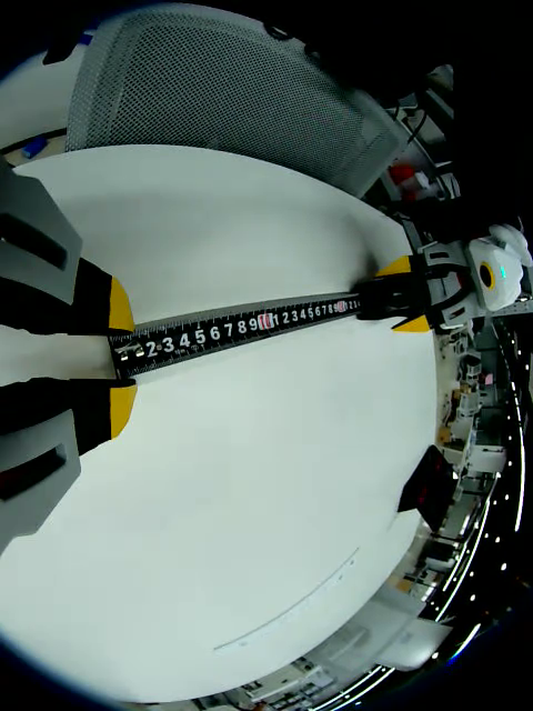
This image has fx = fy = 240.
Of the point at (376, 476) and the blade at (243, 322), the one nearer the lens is the blade at (243, 322).
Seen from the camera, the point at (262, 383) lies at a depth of 6.8 inches.
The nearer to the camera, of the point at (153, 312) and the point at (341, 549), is the point at (153, 312).
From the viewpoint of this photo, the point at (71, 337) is 4.1 inches away.
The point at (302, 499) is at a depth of 7.5 inches.
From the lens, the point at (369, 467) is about 9.9 inches away.
